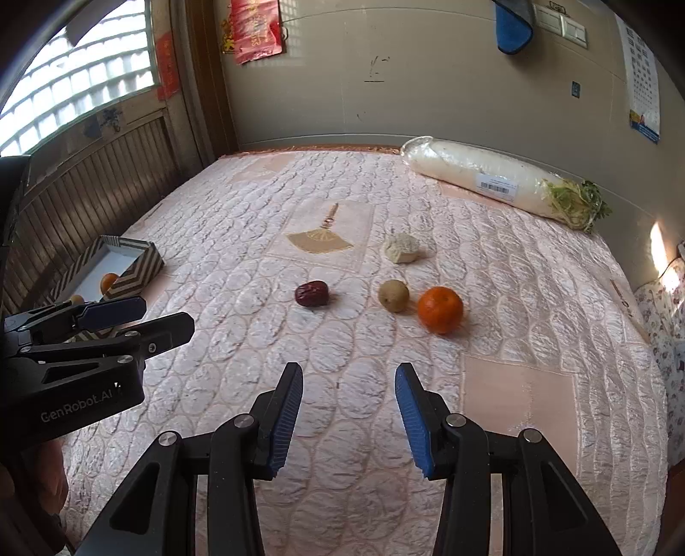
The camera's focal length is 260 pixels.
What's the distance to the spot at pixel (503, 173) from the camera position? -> 27.7 centimeters from the camera.
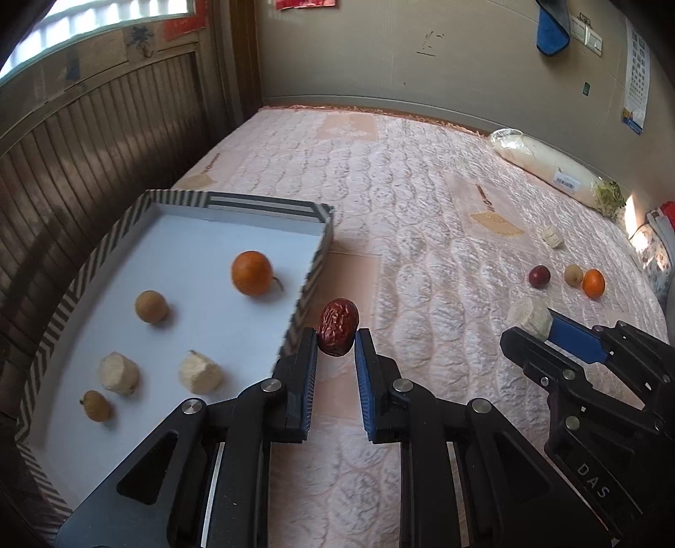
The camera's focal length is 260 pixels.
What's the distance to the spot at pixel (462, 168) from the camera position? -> 33.5 centimeters from the camera.
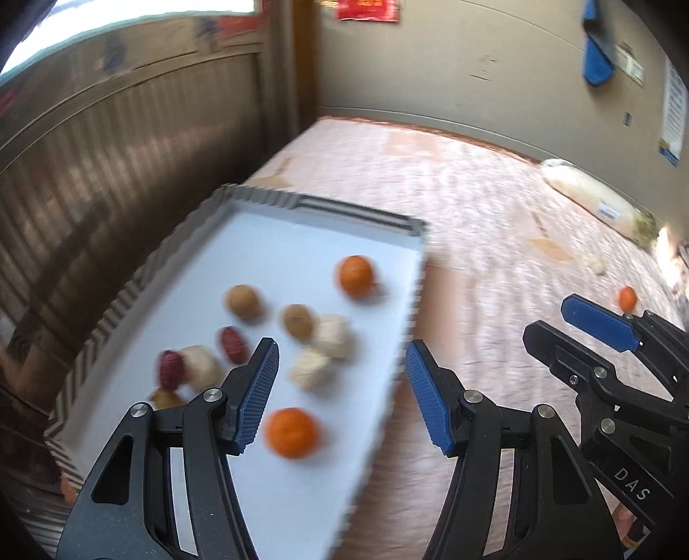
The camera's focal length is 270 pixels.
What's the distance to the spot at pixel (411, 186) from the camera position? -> 33.2 centimeters from the camera.
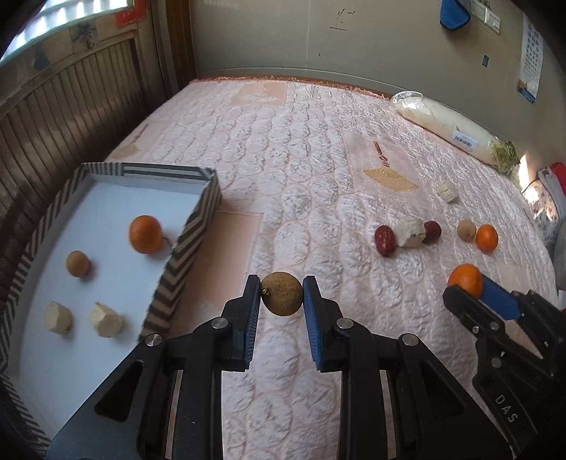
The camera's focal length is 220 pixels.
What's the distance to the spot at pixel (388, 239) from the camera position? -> 17.2 centimeters from the camera.
